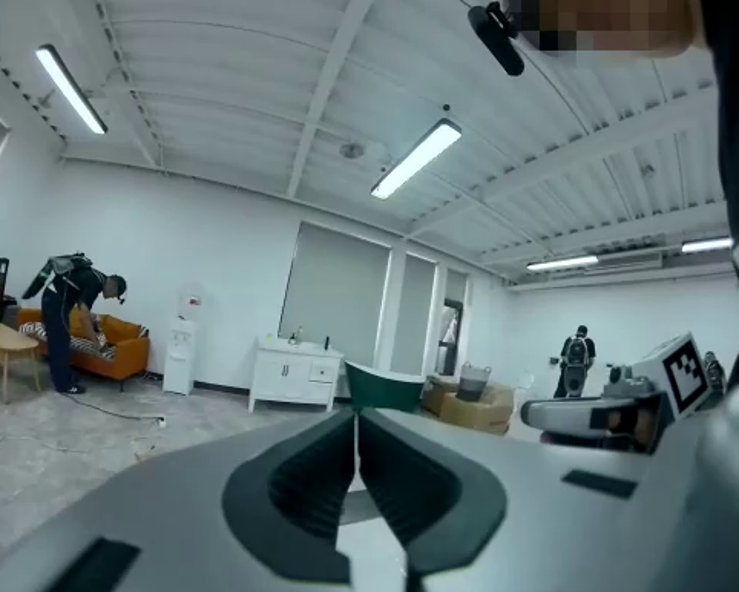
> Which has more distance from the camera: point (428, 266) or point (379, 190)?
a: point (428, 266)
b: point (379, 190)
a: point (428, 266)
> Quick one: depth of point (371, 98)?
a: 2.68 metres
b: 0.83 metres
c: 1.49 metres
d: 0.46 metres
c: 1.49 metres
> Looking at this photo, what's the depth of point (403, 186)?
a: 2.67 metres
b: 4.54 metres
a: 2.67 metres
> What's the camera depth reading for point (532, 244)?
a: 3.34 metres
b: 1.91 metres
a: 3.34 metres
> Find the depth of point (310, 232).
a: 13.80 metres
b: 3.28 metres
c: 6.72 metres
b: 3.28 metres
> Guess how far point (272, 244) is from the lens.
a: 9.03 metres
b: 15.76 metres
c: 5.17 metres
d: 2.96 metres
d: 2.96 metres
